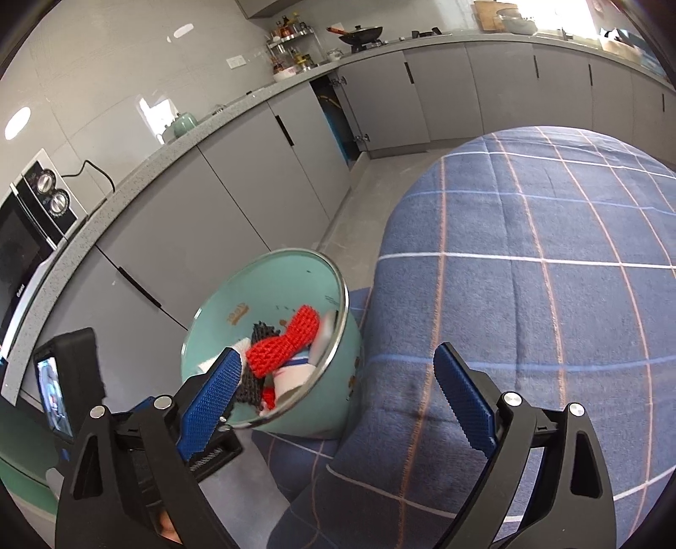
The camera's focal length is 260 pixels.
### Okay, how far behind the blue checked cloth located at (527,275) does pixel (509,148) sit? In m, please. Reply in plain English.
Pixel (509,148) is farther by 0.106 m.

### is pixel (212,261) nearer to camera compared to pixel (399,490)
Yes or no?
No.

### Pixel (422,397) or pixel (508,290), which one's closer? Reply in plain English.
The nearer one is pixel (422,397).

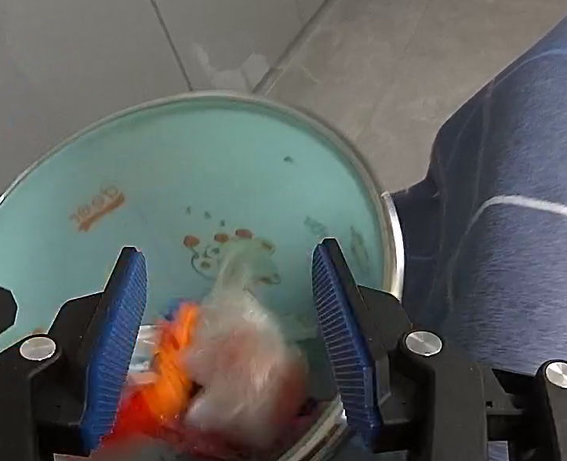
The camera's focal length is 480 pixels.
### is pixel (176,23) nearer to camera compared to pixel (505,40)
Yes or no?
Yes.

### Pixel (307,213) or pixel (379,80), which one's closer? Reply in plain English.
The nearer one is pixel (307,213).

